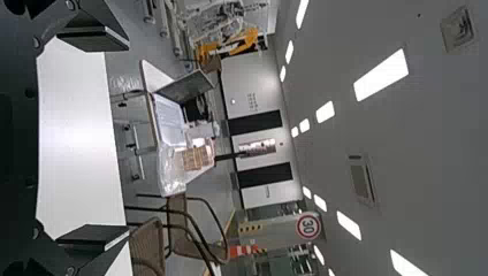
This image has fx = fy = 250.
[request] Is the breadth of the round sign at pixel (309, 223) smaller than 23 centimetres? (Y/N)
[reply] N.
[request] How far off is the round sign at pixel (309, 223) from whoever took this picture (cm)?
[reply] About 461.9 centimetres.
